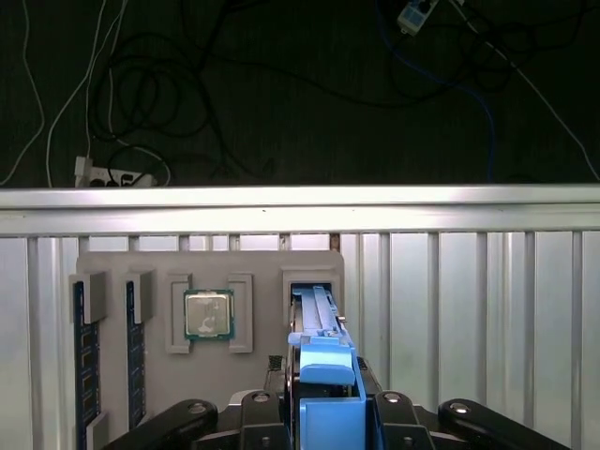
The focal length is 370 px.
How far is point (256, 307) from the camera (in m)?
0.29
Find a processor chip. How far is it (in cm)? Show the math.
Location: (209, 315)
Opposite edges: (184, 314), (232, 314)
Size in pixels = 232 - 184 = 48 px
Physical size ≈ 3.6 cm
Distance from the camera = focal length * physical size / size in pixels = 370 * 3.6 / 48 = 27.8 cm
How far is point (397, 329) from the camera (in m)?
0.30
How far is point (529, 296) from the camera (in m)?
0.30
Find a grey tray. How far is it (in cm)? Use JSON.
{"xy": [252, 268], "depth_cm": 28.8}
